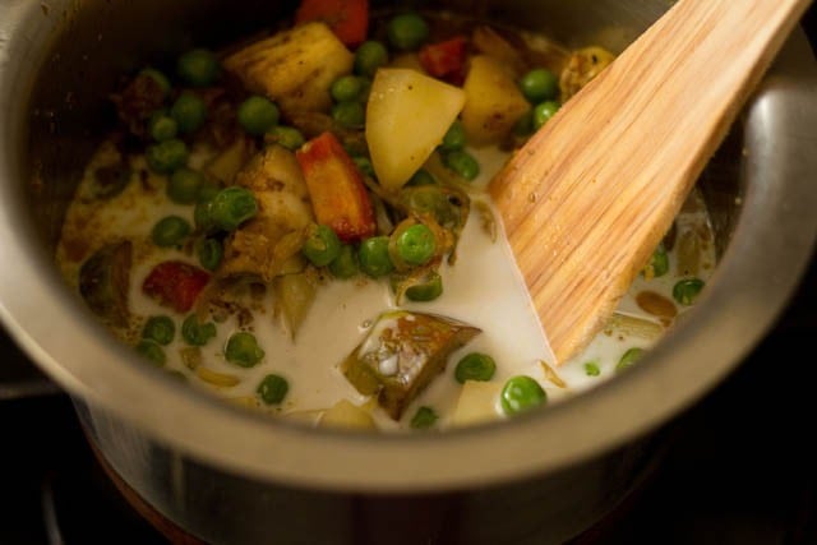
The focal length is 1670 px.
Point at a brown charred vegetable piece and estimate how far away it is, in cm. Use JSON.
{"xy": [404, 356], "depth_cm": 35.0}
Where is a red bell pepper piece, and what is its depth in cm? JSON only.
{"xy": [336, 188], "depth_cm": 37.4}
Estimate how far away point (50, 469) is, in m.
0.391
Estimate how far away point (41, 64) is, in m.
0.347
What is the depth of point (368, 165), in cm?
38.7
